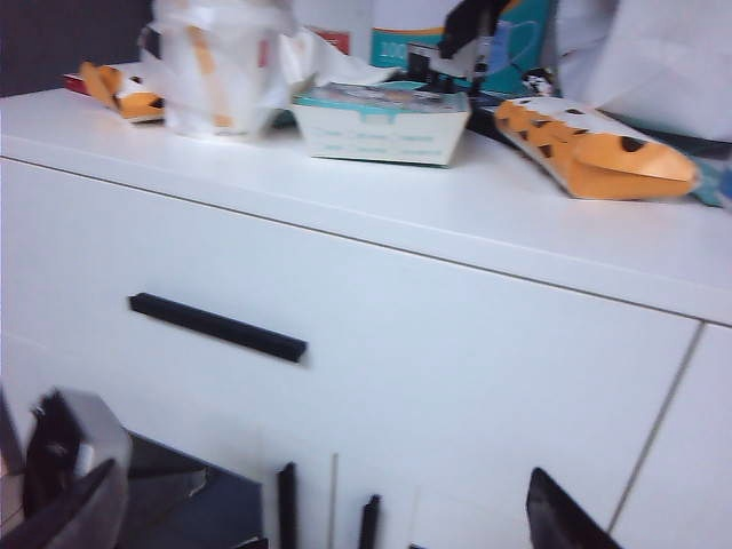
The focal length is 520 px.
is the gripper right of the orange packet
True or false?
false
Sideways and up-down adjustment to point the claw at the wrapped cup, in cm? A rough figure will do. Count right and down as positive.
-11, -1
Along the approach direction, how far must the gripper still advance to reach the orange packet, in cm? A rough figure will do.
26
